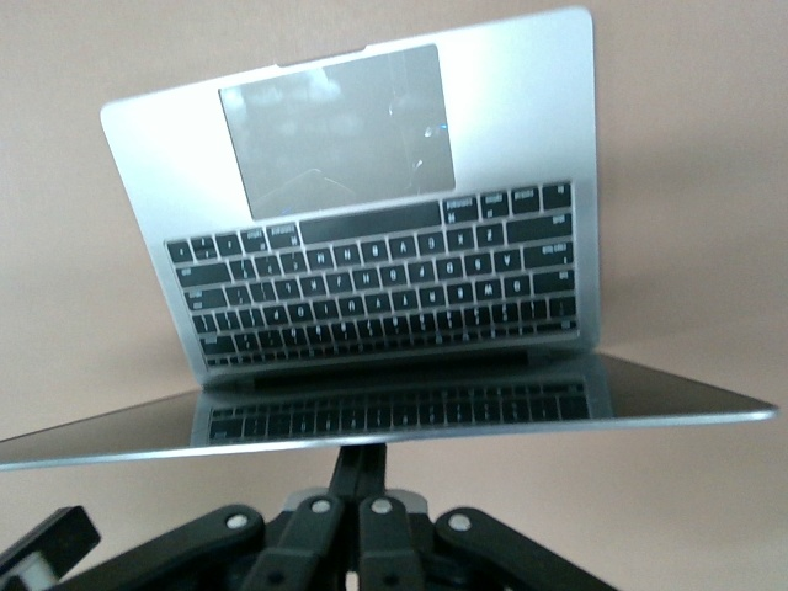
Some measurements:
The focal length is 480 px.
Q: the depth at the laptop seen at [382, 203]?
(A) 0.305 m (B) 0.505 m
A: (A) 0.305 m
Q: Verify: width of the laptop seen at [382, 203] > 0.4 m?
(A) No (B) Yes
A: (A) No
